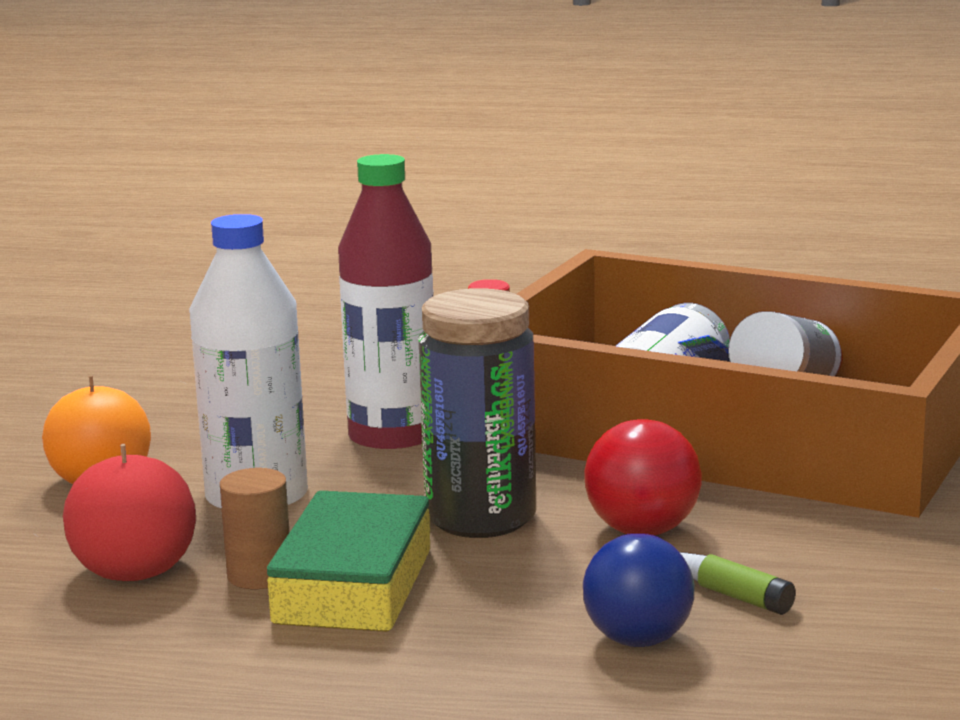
Please report the distance between the lens and the bottle at (786, 344). Measure in centimetres. No need to be exact. Answer: 114
How far into the scene is the jar at (478, 412), counting from the camera (centimetres)? No need to be exact. Answer: 103
The ball at (638, 590) is how far from the camera (centimetres)? No need to be exact. Answer: 91
In this picture, how far from the camera is the spot at pixel (928, 284) (centimetres)? No need to be exact. Answer: 149
Depth reading at the spot at pixel (914, 376) (centimetres)? No need to be exact. Answer: 125
So how much further back is the spot at pixel (649, 317) than the spot at pixel (823, 464), then (centimetres)? No need to be exact. Answer: 23
How long would a straight line from the jar at (478, 412) to the bottle at (786, 344) be (centimetres)? No need to be exact. Answer: 22
